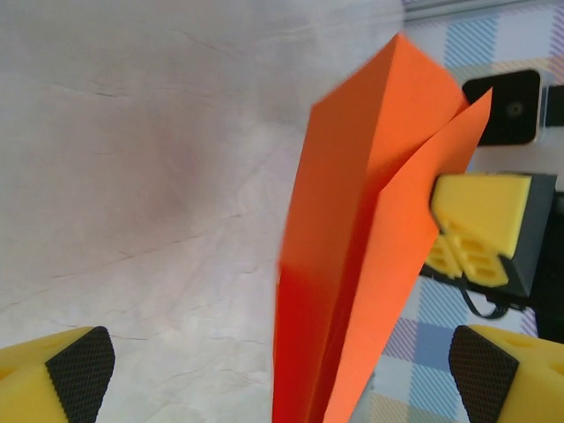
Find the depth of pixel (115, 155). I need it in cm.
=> 16.7 centimeters
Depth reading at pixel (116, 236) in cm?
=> 17.2 centimeters
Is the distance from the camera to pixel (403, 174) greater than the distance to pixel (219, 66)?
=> No
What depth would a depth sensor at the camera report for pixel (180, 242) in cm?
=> 21.0 centimeters
